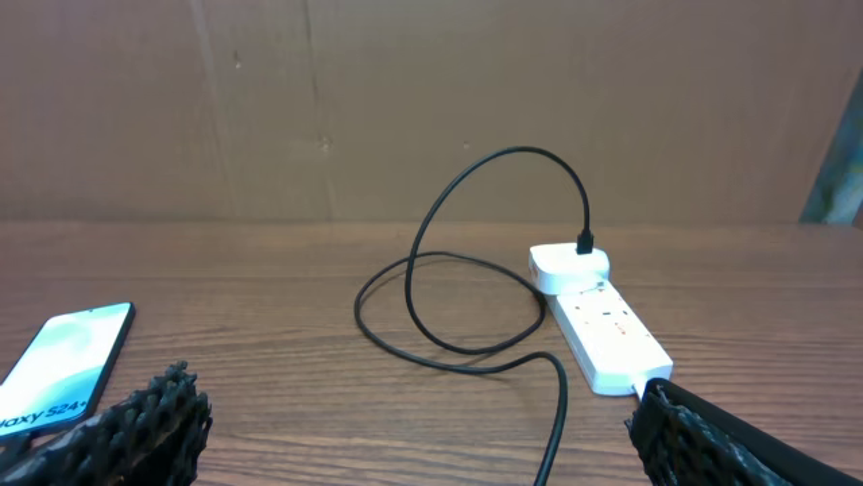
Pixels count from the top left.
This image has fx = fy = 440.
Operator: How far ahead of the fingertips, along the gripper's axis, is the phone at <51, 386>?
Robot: about 0.190 meters
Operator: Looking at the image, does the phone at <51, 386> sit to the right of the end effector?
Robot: no
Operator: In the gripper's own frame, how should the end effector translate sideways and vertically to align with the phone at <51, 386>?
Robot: 0.298 meters to the left; 0.175 meters down
